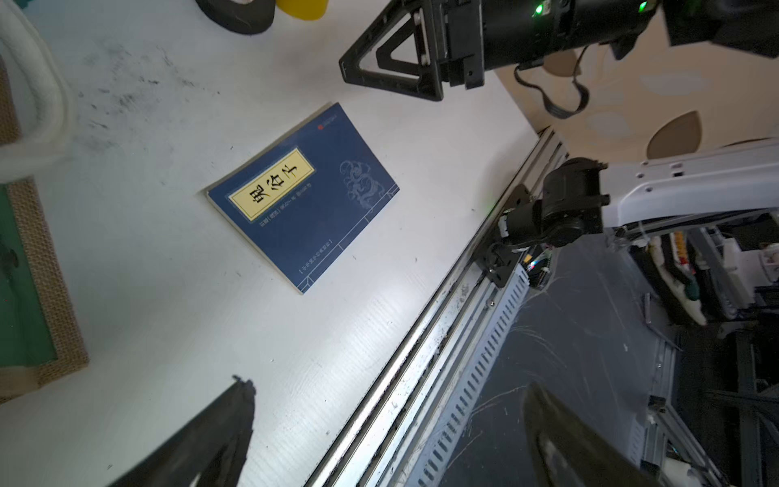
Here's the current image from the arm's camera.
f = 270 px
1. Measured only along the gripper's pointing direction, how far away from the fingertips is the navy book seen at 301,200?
The navy book seen at 301,200 is 23.3 centimeters ahead.
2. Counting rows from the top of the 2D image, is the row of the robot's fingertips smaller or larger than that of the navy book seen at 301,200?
The row number is larger for the robot's fingertips.
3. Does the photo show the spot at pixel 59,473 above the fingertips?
No.
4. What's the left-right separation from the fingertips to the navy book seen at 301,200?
9.8 centimeters to the left or so.
